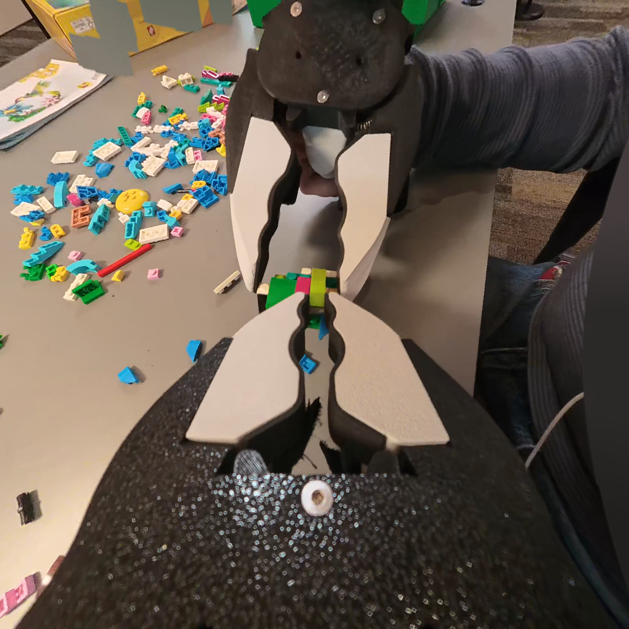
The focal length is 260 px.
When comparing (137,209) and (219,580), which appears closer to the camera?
(219,580)

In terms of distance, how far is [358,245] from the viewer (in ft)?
0.462

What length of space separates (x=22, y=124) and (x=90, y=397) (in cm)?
39.7

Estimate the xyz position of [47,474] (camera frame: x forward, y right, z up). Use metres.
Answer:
(0.158, -0.160, -0.096)

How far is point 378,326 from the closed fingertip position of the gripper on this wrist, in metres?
0.050

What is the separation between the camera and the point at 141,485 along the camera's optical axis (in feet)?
0.178

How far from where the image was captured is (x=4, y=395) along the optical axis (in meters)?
0.182

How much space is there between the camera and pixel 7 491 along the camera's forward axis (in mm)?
155

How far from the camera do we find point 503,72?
0.660 feet

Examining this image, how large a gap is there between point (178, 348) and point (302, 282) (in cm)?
10.8

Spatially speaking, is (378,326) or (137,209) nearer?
(378,326)

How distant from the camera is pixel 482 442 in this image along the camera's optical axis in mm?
63

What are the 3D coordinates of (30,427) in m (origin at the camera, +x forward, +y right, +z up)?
(0.171, -0.185, -0.074)

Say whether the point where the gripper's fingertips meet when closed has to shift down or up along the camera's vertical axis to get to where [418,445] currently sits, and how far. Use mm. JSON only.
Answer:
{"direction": "down", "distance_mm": 40}

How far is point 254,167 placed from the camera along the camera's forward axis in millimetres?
143

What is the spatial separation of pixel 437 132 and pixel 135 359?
0.293 m

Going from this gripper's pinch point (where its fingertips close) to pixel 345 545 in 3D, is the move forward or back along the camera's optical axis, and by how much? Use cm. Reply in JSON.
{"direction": "back", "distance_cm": 10.0}

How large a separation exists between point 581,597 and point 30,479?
24.7 cm

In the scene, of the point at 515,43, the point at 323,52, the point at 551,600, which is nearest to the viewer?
the point at 551,600

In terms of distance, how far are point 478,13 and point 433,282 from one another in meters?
0.514

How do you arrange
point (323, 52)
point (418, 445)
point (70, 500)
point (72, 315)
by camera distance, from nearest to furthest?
point (418, 445), point (323, 52), point (70, 500), point (72, 315)

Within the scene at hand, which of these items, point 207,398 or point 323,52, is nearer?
point 207,398

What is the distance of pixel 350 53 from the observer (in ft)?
0.420

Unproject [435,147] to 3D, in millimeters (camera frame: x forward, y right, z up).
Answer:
(227, 104, 144)

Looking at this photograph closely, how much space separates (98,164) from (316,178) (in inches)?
10.23

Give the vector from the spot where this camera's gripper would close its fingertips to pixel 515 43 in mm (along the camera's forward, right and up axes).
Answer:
(1646, 1361, 1827)

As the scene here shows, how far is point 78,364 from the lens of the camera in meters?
0.189
